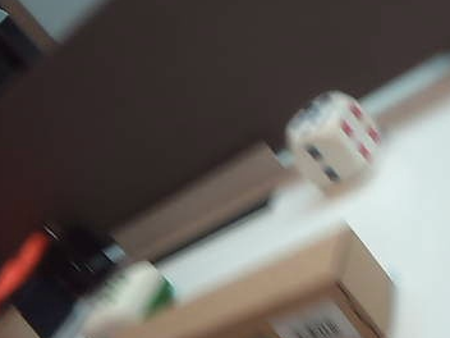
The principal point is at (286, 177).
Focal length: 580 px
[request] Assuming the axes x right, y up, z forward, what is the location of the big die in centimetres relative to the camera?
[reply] [5.4, 4.1, 64.5]
